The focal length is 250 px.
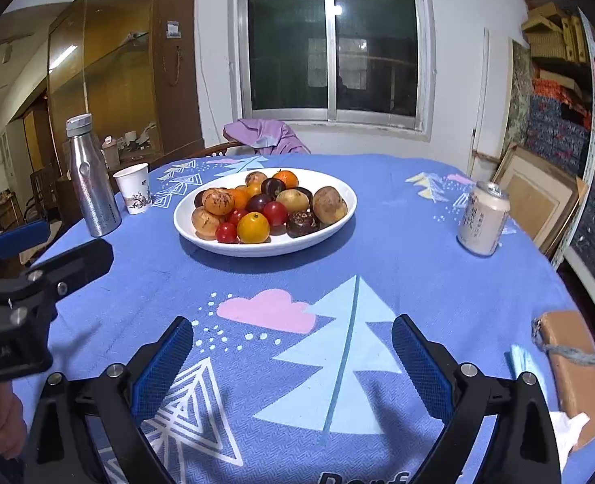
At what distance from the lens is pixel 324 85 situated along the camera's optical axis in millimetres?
1281

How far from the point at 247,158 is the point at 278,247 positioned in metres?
0.45

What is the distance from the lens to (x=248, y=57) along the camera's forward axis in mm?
1233

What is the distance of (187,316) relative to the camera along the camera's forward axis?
21.4 centimetres

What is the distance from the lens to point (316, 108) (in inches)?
54.22

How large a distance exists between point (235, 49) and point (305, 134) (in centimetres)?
71.9

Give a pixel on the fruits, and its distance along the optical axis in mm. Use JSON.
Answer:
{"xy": [267, 206], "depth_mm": 295}

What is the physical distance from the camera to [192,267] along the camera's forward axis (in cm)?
27.3

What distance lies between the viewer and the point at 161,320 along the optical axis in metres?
0.21

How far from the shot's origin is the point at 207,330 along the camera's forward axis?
202 mm

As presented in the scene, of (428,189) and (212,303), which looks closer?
(212,303)

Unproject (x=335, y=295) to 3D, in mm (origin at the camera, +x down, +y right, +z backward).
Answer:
(51, 37, -236)

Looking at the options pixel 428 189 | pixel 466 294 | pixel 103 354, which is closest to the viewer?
pixel 103 354

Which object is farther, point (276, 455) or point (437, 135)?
point (437, 135)

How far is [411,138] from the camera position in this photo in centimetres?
123.7

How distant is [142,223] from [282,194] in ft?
0.84

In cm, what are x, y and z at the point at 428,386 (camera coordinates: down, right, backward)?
(5.1, 4.7, -6.9)

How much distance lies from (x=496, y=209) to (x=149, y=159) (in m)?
1.33

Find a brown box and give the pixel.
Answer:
(575, 372)
